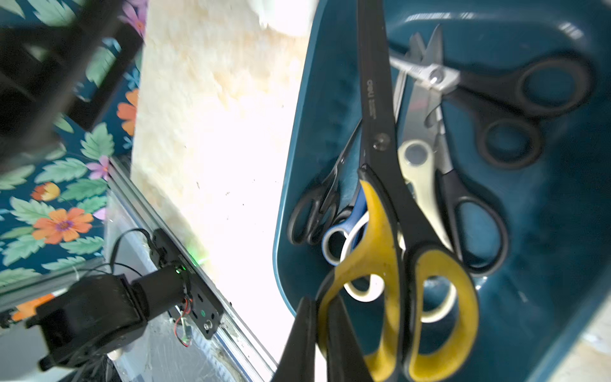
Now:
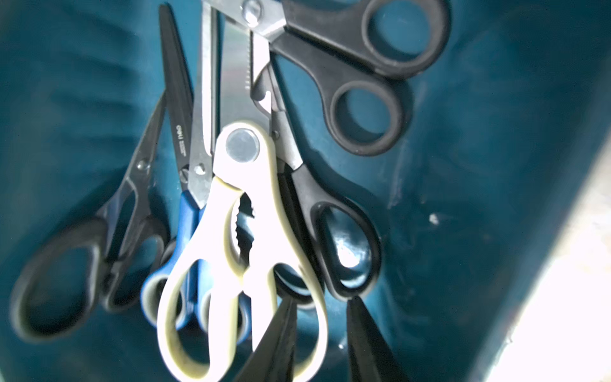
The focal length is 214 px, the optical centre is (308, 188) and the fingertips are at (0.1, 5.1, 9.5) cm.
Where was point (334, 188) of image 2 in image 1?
[475, 190]
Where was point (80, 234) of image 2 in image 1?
[317, 192]
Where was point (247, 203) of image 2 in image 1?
[409, 190]
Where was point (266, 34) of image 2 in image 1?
[442, 89]
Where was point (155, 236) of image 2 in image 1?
[334, 204]
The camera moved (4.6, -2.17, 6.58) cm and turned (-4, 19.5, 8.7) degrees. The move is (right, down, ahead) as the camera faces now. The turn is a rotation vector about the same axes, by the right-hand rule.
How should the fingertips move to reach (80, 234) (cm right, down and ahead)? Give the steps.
In image 1: (317, 192)
Lens distortion: small
Corrected for the turn = (317, 192) rotated by (4, -19.5, -8.7) degrees = (242, 181)
Disparity in x = 242 - 80 = 162 px
Pixels from centre = 242 - 308 = -66 px
Depth = (focal length * move right - pixels from centre * move ahead) / disparity = (214 * 4.6 - (-66) * 6.58) / 162 = (984.4 - (-434.28)) / 162 = 1418.68 / 162 = 8.8 cm
Right of the camera = (x - centre x) * depth / focal length = (80 - 308) * 8.8 / 214 = -9.4 cm
Down from the camera = (y - centre y) * depth / focal length = (234 - 188) * 8.8 / 214 = 1.9 cm
Offset = (right, down, depth) - fingertips = (-9.4, 1.9, 8.8) - (0.1, 5.1, 9.5) = (-9.5, -3.2, -0.7) cm
Between the fingers? no
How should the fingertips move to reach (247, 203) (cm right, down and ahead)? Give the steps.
In image 1: (409, 190)
Lens distortion: small
Corrected for the turn = (409, 190) rotated by (4, -19.5, -8.7) degrees = (328, 167)
Disparity in x = 328 - 247 = 81 px
Pixels from centre = 328 - 308 = 20 px
Depth = (focal length * move right - pixels from centre * move ahead) / disparity = (214 * 4.6 - 20 * 6.58) / 81 = (984.4 - 131.6) / 81 = 852.8 / 81 = 10.5 cm
Right of the camera = (x - centre x) * depth / focal length = (247 - 308) * 10.5 / 214 = -3.0 cm
Down from the camera = (y - centre y) * depth / focal length = (203 - 188) * 10.5 / 214 = 0.7 cm
Offset = (right, down, depth) - fingertips = (-3.0, 0.7, 10.5) - (0.1, 5.1, 9.5) = (-3.1, -4.4, 1.0) cm
Between the fingers? no
